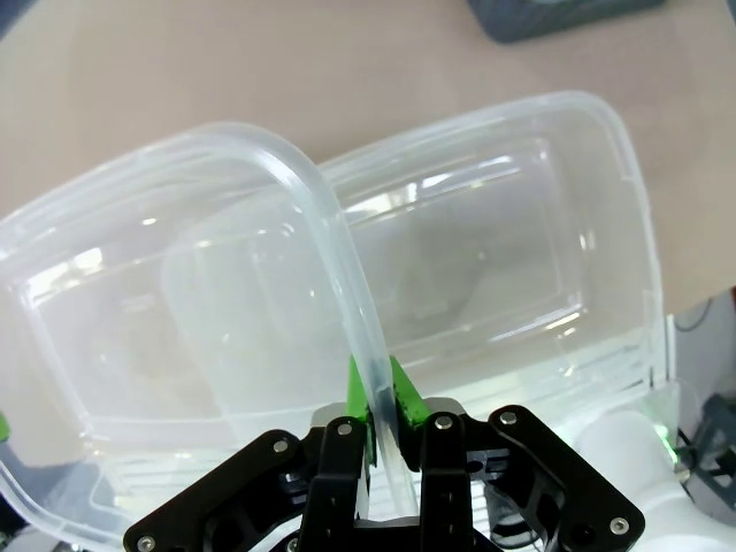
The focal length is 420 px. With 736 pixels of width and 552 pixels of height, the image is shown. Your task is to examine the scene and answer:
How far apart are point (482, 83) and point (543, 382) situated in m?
0.274

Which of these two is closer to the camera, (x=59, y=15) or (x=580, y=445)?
(x=59, y=15)

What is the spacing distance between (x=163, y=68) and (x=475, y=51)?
0.284m

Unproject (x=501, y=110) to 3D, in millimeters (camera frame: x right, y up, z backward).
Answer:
(109, 141, -310)

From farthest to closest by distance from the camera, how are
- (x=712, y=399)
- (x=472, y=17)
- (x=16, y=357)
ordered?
(x=712, y=399)
(x=16, y=357)
(x=472, y=17)

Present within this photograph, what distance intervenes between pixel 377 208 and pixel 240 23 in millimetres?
212

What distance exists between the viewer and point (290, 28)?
0.309 metres

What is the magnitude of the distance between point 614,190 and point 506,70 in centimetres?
13.9

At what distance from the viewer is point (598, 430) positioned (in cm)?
51.3

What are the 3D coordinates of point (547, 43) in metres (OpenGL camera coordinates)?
(0.151, 0.203, -0.289)

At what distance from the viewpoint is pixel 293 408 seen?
1.235 ft

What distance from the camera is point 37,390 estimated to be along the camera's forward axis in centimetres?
44.2

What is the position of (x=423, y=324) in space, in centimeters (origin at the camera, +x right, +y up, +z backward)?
(4.9, -3.6, -36.5)

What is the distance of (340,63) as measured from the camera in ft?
1.030

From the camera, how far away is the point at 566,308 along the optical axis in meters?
0.347

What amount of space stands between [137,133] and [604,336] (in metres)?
0.489

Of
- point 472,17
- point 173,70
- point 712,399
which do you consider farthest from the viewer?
point 712,399

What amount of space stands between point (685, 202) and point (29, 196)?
0.715m

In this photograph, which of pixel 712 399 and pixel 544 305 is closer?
pixel 544 305

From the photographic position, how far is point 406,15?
297 mm

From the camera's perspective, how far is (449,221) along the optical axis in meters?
0.339

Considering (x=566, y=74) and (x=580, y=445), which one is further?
(x=580, y=445)

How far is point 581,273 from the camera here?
0.337 m
